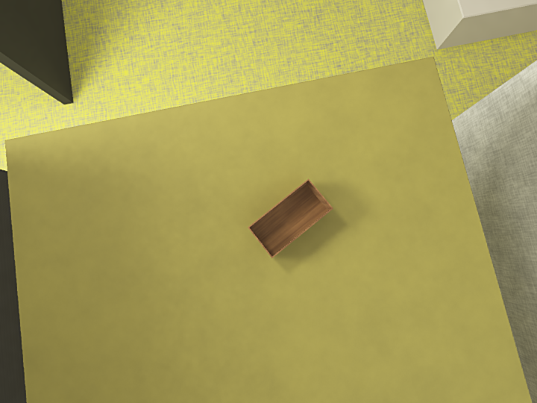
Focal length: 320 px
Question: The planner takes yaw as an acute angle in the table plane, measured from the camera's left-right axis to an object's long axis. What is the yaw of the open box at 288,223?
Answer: 39 degrees

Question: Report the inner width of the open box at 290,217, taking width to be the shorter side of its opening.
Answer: 5 centimetres

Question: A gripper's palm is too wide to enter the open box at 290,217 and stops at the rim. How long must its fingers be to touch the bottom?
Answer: 3 centimetres

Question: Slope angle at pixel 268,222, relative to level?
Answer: 1 degree

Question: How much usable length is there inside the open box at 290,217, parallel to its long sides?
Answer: 10 centimetres

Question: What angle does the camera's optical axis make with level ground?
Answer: 82 degrees

